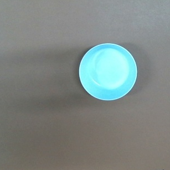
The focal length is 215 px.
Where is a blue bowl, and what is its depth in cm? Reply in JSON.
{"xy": [108, 71], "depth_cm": 48.7}
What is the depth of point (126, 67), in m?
0.480
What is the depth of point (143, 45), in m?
0.468
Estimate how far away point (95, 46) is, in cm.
43.8
